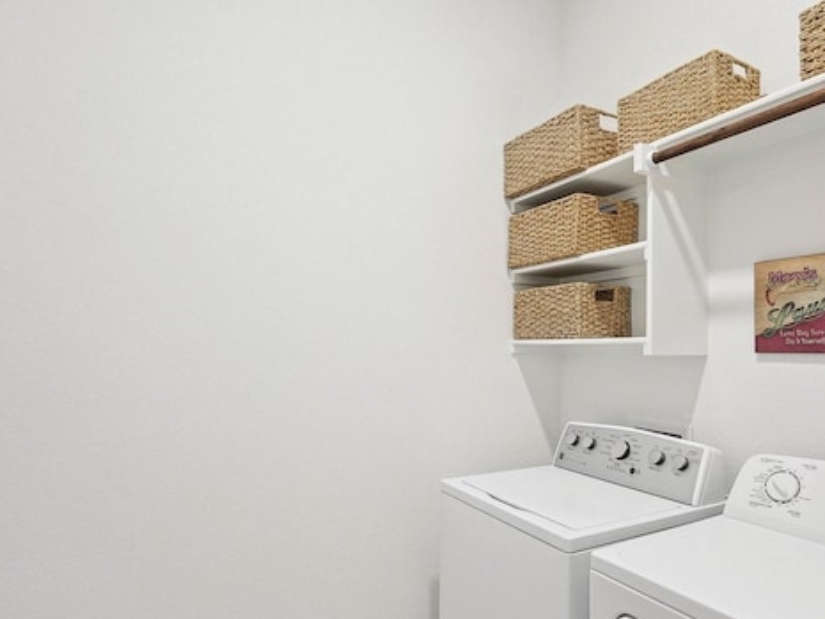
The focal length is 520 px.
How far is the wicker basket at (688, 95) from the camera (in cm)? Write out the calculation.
Opposite edges: (617, 128), (759, 71)
True size ≈ 41.5 cm
Size in the image = √((759 - 617)² + (128 - 71)²) = 153 px
Distance from the camera = focal length · true size / size in the image = 520 · 41.5 / 153 = 141.0 cm
